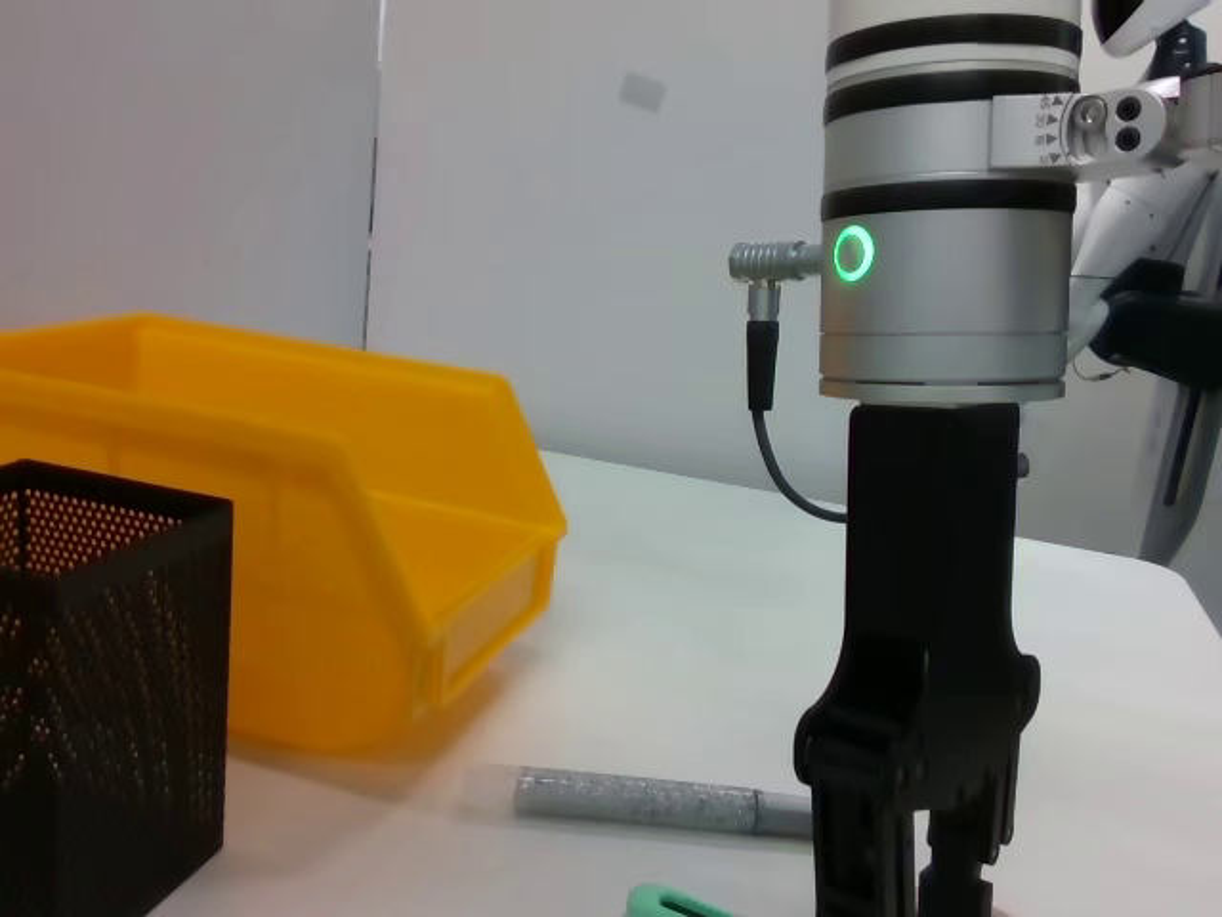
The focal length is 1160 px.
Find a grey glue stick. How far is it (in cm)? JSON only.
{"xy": [661, 803], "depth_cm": 38.7}
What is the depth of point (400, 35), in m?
0.846
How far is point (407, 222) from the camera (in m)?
0.879
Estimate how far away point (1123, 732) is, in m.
0.505
